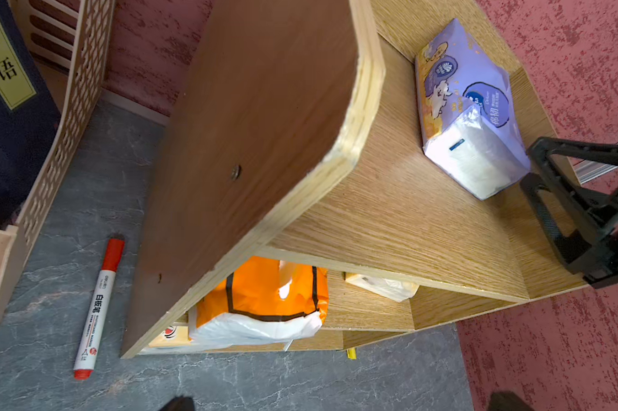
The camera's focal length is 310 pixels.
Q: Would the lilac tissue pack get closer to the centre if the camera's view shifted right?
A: Yes
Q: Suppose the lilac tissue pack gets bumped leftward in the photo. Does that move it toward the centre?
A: Yes
